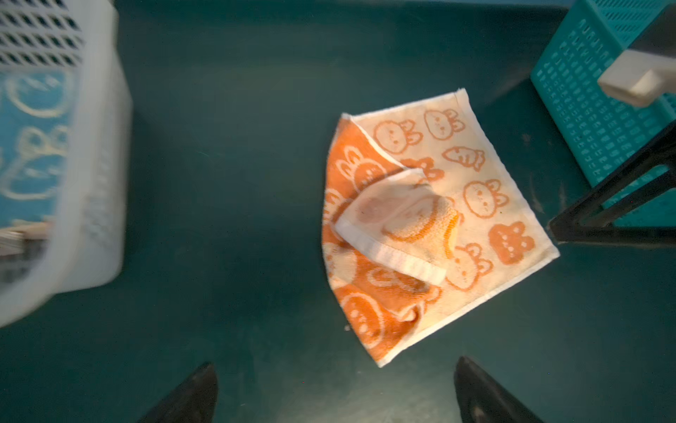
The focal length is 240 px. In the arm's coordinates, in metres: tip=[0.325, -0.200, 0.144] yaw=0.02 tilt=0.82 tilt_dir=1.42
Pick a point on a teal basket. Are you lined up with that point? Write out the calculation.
Teal basket: pixel (606, 128)
Where the gripper would land if it went straight down: (307, 330)
Error right in the picture: about 0.367 m
Error up in the picture: about 0.216 m
Picture right, in the arm's axes = (cos(yaw), sin(yaw)) = (cos(0.02), sin(0.02)) = (1.000, 0.020)
Picture up, in the arm's axes = (-sin(yaw), cos(yaw)) = (-0.020, 1.000)
Move = error right * picture right + error up * picture up = 0.367 * (1.000, 0.020) + 0.216 * (-0.020, 1.000) = (0.363, 0.223) m
Goal = tip + move = (0.325, -0.200) + (0.363, 0.223) = (0.688, 0.023) m
Length of the move = sqrt(0.363^2 + 0.223^2) = 0.426 m
Lined up (within 0.02 m)? 0.426 >= 0.02, so no
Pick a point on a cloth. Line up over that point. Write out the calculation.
Cloth: pixel (428, 135)
Where the gripper would land if it went straight down: (307, 330)
Error right in the picture: about 0.150 m
Error up in the picture: about 0.214 m
Picture right, in the arm's axes = (cos(yaw), sin(yaw)) = (cos(0.02), sin(0.02)) = (1.000, 0.020)
Picture up, in the arm's axes = (-sin(yaw), cos(yaw)) = (-0.020, 1.000)
Move = error right * picture right + error up * picture up = 0.150 * (1.000, 0.020) + 0.214 * (-0.020, 1.000) = (0.146, 0.217) m
Goal = tip + move = (0.325, -0.200) + (0.146, 0.217) = (0.471, 0.017) m
Length of the move = sqrt(0.146^2 + 0.217^2) = 0.262 m
Already lined up (within 0.02 m)? 0.262 >= 0.02, so no
